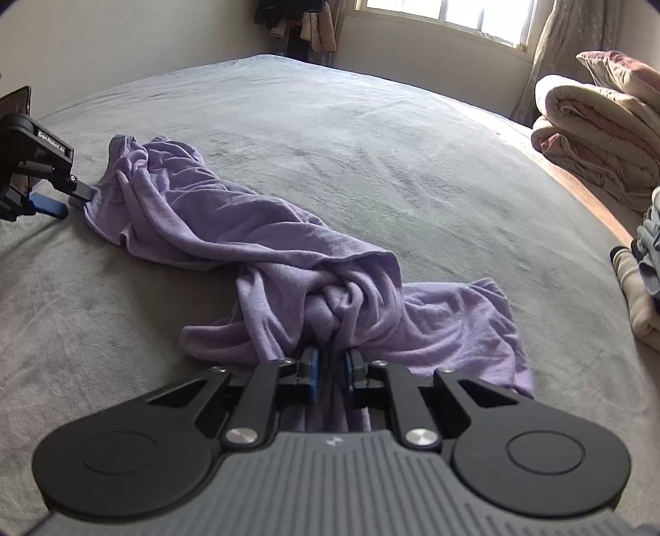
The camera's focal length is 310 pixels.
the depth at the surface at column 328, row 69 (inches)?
approximately 50 inches
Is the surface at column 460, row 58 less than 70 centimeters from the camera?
no
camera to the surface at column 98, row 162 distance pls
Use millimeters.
approximately 323 millimeters
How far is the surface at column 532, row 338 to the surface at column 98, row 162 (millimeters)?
approximately 544 millimeters
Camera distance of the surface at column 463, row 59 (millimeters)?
approximately 1730 millimeters
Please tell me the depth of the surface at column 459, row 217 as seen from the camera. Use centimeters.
approximately 31 centimeters
